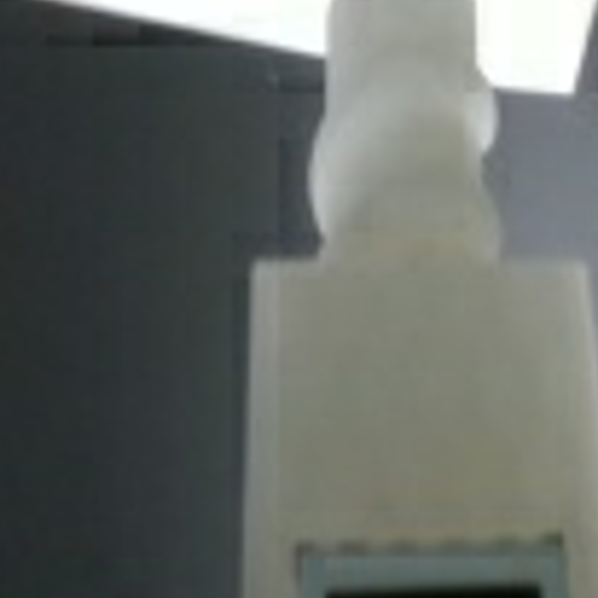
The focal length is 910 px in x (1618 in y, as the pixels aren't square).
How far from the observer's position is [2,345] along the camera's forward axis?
0.27 metres

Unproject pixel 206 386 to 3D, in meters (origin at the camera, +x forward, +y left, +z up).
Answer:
(0.280, 0.028, -0.015)

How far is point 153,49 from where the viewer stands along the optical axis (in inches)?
9.21

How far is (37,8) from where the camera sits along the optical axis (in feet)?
0.75

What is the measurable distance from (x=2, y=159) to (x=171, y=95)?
45 millimetres

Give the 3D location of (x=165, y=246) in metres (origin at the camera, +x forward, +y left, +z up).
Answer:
(0.259, 0.037, 0.008)

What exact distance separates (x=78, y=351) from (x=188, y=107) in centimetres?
6.1

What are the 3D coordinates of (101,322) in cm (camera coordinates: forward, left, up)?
(26.9, 5.6, -0.4)

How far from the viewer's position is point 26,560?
1.023 feet

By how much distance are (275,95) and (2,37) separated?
66 mm

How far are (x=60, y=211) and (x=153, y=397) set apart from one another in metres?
0.04

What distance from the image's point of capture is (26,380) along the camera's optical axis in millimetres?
278

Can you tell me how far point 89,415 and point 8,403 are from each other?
0.02 meters

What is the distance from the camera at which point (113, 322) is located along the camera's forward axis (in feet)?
0.88

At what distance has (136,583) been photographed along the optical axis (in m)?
0.32

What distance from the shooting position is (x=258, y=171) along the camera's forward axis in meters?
0.25

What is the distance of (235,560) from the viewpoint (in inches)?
12.32
